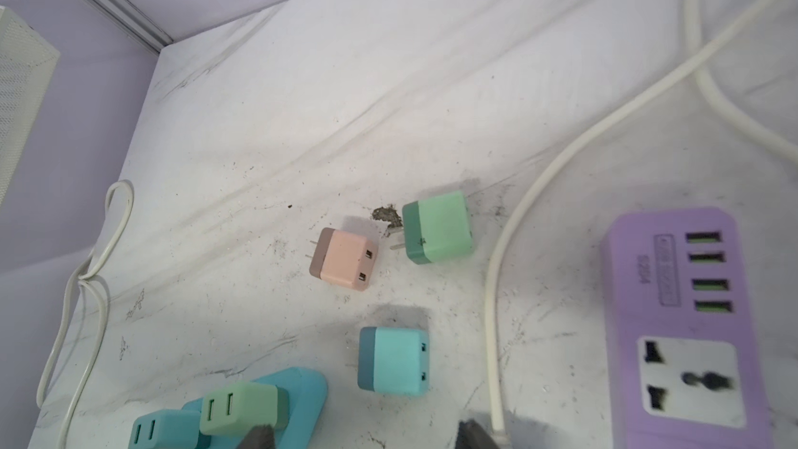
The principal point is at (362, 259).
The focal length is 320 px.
In mm, what are the coordinates of the green plug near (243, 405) in a camera-aligned frame (x right, y down, z forward) whose origin is the gripper's fingertip point? (-74, 40, 114)
What is the 3D position of the lilac plastic socket strip relative to the camera, given as x, y, z in mm with axes x right, y down, z forward? (154, 12, 159)
